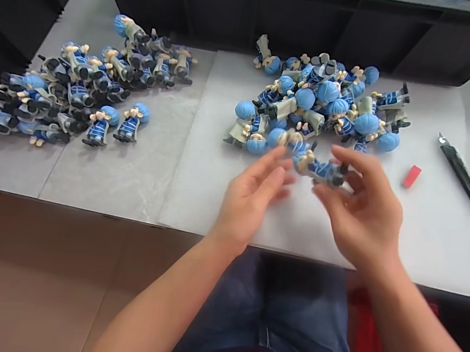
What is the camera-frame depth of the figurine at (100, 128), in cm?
33.2
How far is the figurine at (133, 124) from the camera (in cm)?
33.4
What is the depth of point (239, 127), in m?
0.316
